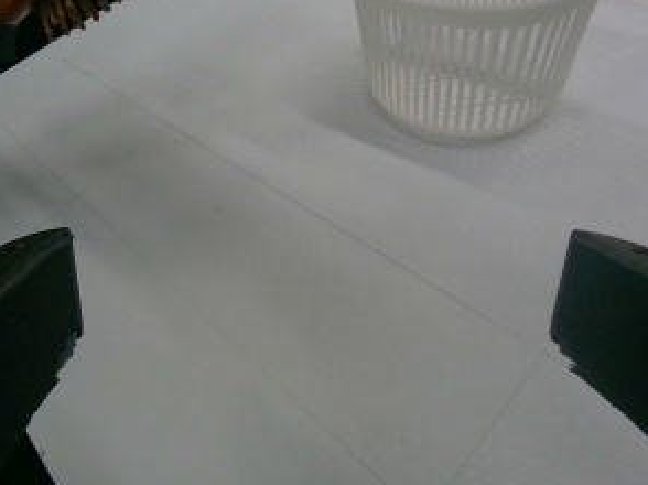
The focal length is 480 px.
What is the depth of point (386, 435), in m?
0.214
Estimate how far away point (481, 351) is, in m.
0.227
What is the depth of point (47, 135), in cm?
42.5
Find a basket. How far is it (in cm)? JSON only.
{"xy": [474, 20], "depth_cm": 23.6}
